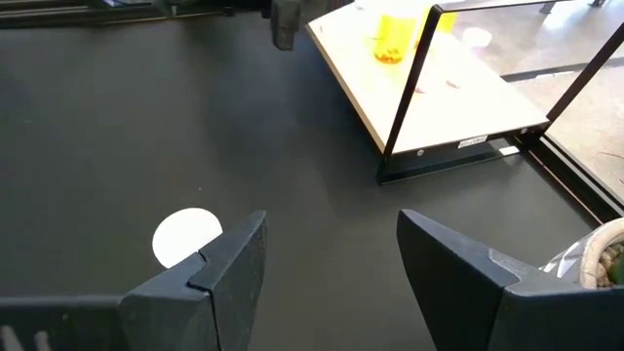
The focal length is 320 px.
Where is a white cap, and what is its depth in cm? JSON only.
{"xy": [185, 235], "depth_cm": 28.3}
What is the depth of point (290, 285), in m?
0.259
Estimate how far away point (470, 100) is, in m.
0.353
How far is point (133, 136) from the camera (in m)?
0.359
